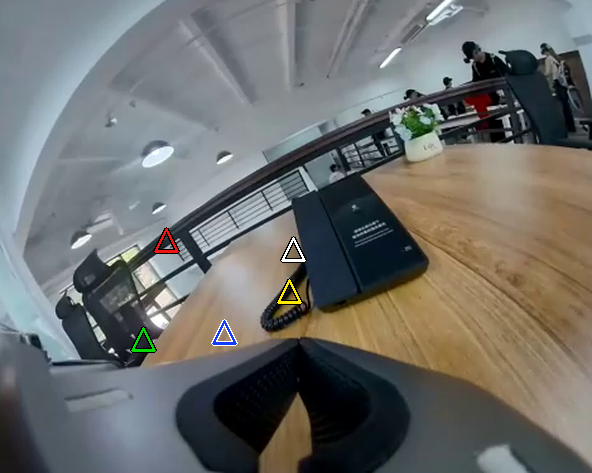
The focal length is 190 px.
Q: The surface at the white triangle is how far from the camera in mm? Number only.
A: 451
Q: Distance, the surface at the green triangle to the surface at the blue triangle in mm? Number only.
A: 1119
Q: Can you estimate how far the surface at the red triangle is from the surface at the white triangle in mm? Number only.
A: 909
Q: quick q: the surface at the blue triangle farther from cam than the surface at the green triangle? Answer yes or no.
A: No.
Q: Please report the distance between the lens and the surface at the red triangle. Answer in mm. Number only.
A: 980
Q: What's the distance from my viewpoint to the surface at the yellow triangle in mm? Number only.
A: 289
